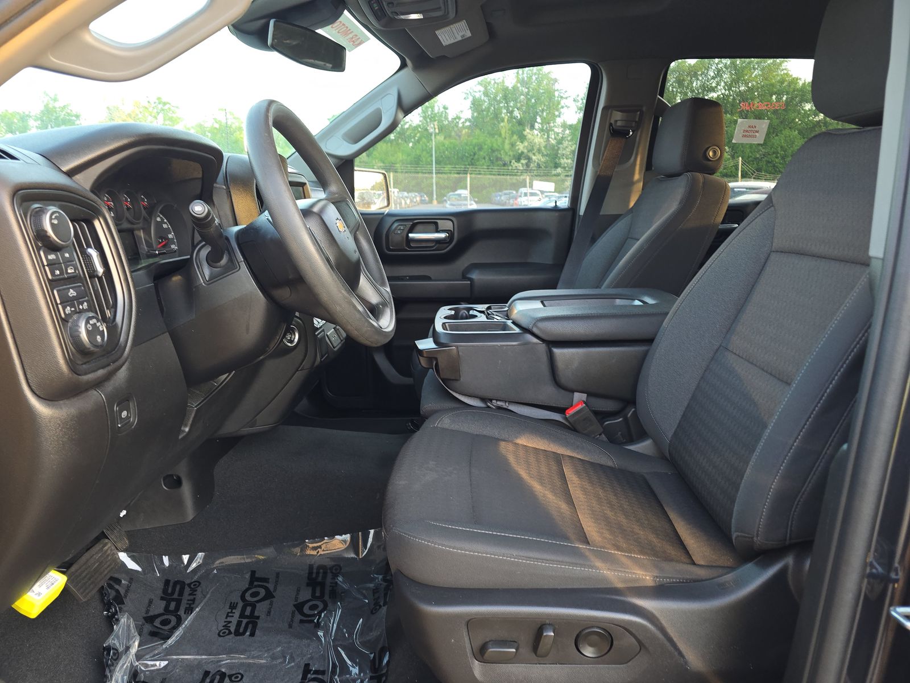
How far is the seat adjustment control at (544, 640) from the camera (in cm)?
71.3
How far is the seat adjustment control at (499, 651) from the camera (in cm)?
71.9
